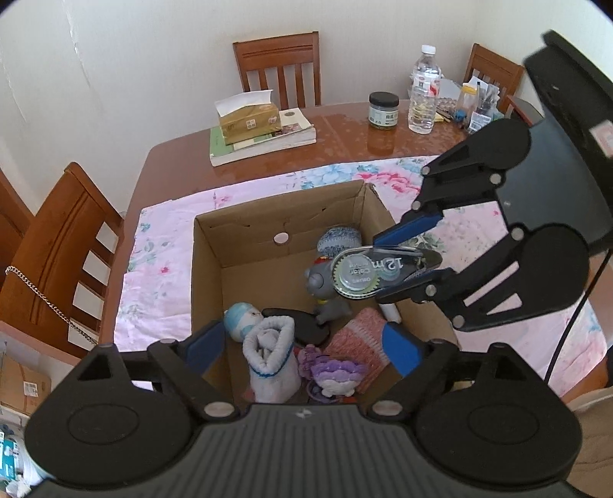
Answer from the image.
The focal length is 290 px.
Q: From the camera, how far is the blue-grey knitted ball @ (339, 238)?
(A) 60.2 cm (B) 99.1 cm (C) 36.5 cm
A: (C)
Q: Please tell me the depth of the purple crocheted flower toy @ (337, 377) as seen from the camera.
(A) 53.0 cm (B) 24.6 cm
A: (B)
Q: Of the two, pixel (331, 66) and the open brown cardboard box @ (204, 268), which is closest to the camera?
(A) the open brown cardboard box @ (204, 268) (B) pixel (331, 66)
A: (A)
